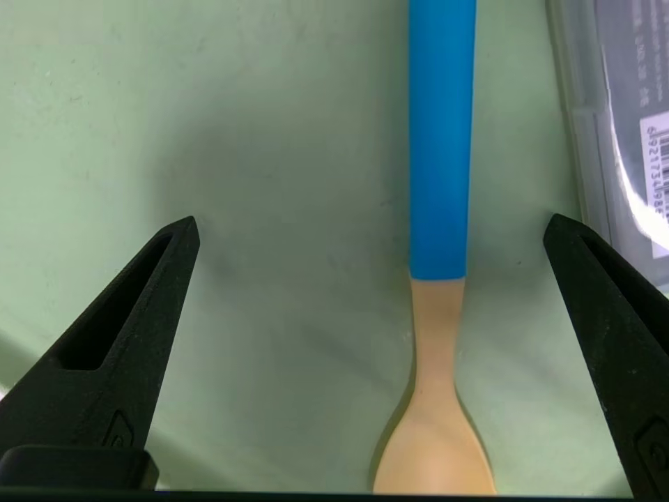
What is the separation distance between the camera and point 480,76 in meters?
0.11

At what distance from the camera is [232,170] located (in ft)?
0.41

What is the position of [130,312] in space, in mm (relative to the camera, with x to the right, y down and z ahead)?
(-38, 12, 84)

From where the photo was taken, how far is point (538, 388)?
0.14 m

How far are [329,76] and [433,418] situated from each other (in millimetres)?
104

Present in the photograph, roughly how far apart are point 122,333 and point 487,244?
0.308ft

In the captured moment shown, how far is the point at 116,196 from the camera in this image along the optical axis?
132 mm

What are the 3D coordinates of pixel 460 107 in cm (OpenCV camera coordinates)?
(2.8, -3.2, 10.1)

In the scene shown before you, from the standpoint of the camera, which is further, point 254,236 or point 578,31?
point 254,236

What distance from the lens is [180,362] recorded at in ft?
0.48

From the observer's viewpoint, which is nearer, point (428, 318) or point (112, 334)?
point (112, 334)

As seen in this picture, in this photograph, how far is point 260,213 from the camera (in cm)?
12.9

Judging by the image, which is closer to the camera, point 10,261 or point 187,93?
point 187,93

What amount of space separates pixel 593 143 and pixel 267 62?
0.268 ft

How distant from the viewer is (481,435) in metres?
0.14

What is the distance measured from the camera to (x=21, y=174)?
5.21 inches

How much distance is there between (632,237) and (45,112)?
158 mm
